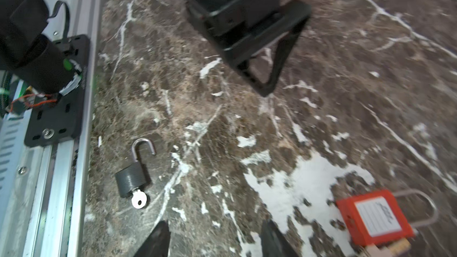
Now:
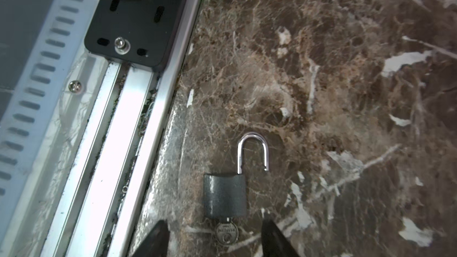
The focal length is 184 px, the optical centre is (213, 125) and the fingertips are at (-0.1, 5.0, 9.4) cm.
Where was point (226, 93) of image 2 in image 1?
[120, 128]
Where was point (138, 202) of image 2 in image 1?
[80, 216]
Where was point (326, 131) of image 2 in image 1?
[181, 118]
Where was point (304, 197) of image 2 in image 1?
[181, 156]
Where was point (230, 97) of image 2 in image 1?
[123, 129]
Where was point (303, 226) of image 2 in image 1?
[186, 172]
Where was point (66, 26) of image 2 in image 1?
[11, 141]
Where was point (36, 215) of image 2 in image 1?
out of view
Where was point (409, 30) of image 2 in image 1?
[206, 53]
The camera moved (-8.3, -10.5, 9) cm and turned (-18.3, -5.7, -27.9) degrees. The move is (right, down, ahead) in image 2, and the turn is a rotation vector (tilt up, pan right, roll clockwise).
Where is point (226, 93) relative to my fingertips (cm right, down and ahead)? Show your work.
Match in image 1: (120, 128)
Lens distortion: small
Without the rotation = (120, 128) rotated by (18.3, 5.7, 27.9) degrees = (159, 28)
Disparity in x = 159 - 226 = -67 px
Pixels from centre = 159 - 213 = -54 px
Depth = (focal length * move right - pixels from centre * move ahead) / disparity = (184 * (-8.3) - (-54) * 9) / (-67) = (-1527.2 - (-486)) / (-67) = -1041.2 / (-67) = 15.5 cm
Right of the camera ~ 1.0 cm
Down from the camera ~ -2.5 cm
From the fingertips = (right, down, depth) - fingertips = (1.0, -2.5, 15.5) - (-0.1, 5.0, 9.4) = (1.1, -7.5, 6.1) cm
Would the fingertips close on that exact spot? no
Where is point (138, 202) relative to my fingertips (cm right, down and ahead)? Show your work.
Match in image 1: (80, 216)
Lens distortion: small
Without the rotation = (80, 216) rotated by (18.3, 5.7, 27.9) degrees = (100, 91)
Disparity in y = 91 - 202 = -111 px
Pixels from centre = 91 - 125 = -34 px
Depth = (focal length * move down - pixels from centre * move ahead) / disparity = (184 * (-10.5) - (-34) * 9) / (-111) = (-1932 - (-306)) / (-111) = -1626 / (-111) = 14.6 cm
Right of the camera ~ -6.0 cm
Down from the camera ~ 5.7 cm
From the fingertips = (right, down, depth) - fingertips = (-6.0, 5.7, 14.6) - (-0.1, 5.0, 9.4) = (-5.9, 0.7, 5.2) cm
Would the fingertips close on that exact spot? no
